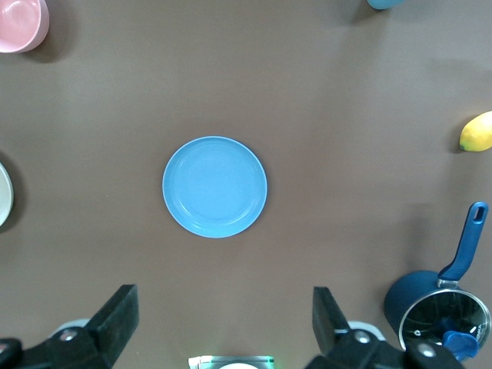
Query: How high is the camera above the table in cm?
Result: The camera is at 57.5 cm.
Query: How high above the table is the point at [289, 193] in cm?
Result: It's 0.0 cm up.
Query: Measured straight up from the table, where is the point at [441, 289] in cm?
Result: It's 7.9 cm up.
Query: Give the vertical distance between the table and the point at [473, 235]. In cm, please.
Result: Its height is 9.7 cm.
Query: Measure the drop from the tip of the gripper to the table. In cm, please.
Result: I'd estimate 42.9 cm.
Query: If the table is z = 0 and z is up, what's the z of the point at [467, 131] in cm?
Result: Its height is 2.2 cm.
